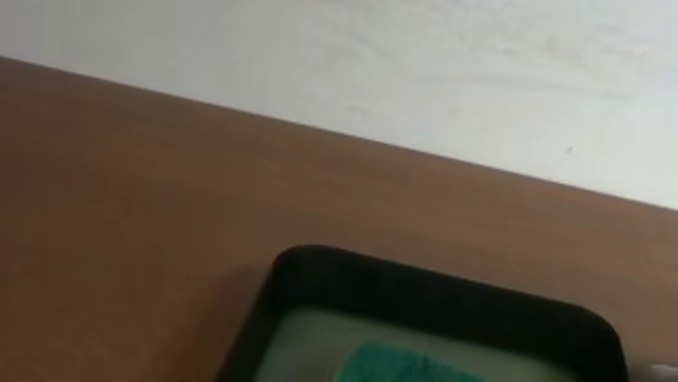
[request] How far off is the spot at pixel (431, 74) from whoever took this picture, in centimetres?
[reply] The camera is 60.1 cm from the spot at pixel (431, 74).
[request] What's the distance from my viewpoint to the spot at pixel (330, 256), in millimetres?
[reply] It's about 376 mm away.
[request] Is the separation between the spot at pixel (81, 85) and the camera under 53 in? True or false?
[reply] true
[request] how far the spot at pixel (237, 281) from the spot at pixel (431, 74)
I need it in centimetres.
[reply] About 28.2 cm apart.
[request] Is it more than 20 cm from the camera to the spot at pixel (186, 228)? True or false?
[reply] true
